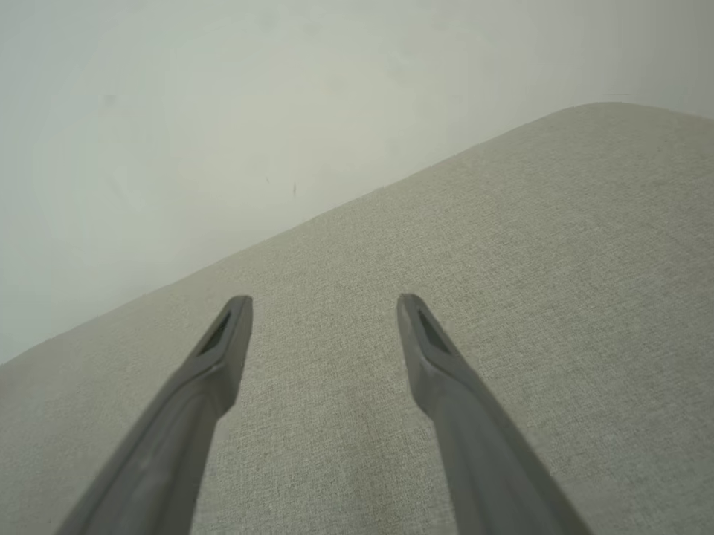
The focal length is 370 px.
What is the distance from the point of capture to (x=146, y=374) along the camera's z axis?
0.302 metres

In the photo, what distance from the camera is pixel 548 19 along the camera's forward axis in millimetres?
518

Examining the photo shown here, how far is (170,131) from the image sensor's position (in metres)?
0.530

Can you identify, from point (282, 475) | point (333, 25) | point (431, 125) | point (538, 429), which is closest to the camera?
point (538, 429)

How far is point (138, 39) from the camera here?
46.5cm

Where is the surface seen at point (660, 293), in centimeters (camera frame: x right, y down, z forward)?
(16.6, 1.4, 20.4)

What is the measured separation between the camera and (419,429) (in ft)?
0.635

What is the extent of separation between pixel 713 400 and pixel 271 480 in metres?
0.215

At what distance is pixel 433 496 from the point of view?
171 millimetres

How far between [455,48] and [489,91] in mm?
83

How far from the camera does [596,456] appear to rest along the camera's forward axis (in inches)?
6.35

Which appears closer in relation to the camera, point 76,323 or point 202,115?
point 202,115

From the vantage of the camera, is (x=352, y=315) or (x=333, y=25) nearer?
(x=352, y=315)

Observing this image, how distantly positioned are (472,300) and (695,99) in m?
0.674

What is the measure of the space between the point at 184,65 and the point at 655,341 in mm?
588

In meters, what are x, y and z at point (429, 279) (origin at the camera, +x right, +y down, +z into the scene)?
(0.052, 0.009, 0.269)

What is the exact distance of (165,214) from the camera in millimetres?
594

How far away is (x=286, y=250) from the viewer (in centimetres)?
39.5

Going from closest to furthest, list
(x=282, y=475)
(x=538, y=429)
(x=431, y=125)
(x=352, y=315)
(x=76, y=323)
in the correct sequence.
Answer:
1. (x=538, y=429)
2. (x=282, y=475)
3. (x=352, y=315)
4. (x=431, y=125)
5. (x=76, y=323)

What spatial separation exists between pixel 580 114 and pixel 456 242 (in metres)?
0.276

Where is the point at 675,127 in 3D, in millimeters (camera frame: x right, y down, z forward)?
(288, -127, 334)

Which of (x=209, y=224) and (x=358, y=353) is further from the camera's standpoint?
(x=209, y=224)

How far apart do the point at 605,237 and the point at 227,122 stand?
50.0cm
